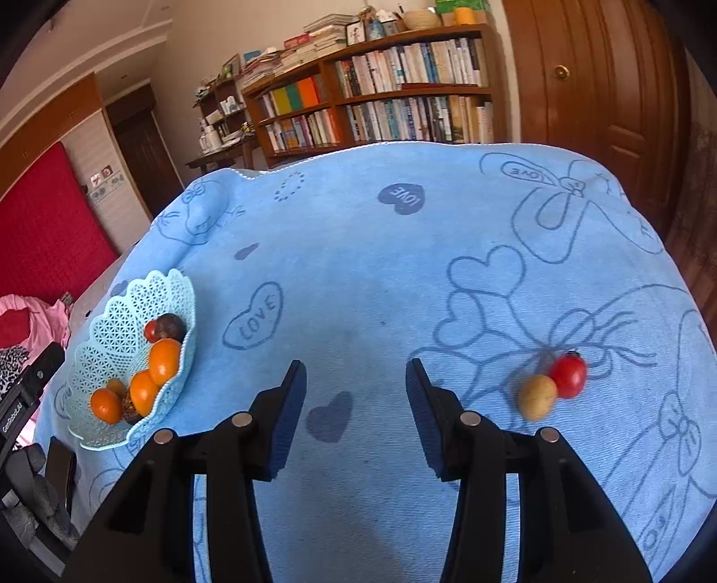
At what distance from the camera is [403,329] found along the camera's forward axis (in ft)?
0.677

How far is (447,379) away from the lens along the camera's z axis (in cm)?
17.0

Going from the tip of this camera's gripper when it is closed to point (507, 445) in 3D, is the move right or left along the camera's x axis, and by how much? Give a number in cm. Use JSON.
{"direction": "right", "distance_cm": 4.5}

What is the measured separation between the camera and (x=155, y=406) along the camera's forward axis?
14.5 cm

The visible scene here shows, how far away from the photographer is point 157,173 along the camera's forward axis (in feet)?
12.814

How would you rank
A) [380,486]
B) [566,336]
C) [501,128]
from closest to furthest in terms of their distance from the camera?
[380,486] < [566,336] < [501,128]

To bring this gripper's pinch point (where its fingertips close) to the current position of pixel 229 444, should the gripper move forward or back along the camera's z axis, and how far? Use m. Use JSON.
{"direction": "back", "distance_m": 0.066}

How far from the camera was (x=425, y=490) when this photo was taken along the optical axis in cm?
12.5

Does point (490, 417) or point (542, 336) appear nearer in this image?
point (490, 417)

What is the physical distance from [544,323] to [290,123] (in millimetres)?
1847

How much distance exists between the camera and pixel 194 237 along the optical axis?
367 millimetres

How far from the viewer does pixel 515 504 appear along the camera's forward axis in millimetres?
102

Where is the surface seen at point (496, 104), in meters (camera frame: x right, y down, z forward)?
(0.521, -0.711, 0.744)

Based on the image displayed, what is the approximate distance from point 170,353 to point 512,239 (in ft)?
1.066

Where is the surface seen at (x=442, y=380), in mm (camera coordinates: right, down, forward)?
(57, 56, 171)

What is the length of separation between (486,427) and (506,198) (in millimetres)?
306

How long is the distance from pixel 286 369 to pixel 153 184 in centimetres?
567.6

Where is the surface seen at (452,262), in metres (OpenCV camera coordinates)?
(0.087, -0.030, 0.238)

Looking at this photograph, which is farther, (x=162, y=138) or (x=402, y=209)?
(x=162, y=138)

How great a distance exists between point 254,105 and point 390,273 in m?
1.983

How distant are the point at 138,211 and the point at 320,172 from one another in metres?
3.514

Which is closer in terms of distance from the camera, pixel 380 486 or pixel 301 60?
pixel 380 486

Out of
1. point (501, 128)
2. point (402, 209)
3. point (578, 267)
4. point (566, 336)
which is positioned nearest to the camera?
point (566, 336)

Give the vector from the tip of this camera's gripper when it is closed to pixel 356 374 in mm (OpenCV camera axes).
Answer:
(-1, 19, 61)

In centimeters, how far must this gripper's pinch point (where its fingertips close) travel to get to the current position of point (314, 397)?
7.3

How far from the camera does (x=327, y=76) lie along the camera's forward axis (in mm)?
1053

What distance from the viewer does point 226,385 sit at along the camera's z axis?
20.5 cm
